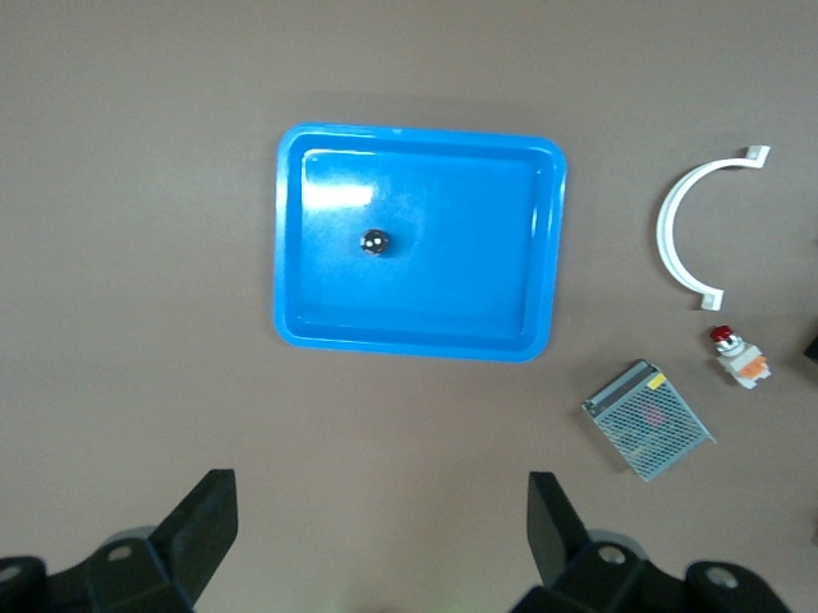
How far is the blue tray at pixel (x=486, y=282) away from the capacitor at pixel (x=373, y=242) (meters)? Answer: 0.152 m
Can I get the width of the blue tray at pixel (x=486, y=282) (meters)? Answer: 0.335 m
From where this photo was taken, how far away is the capacitor at pixel (x=373, y=242) (meters)? Answer: 0.564 m
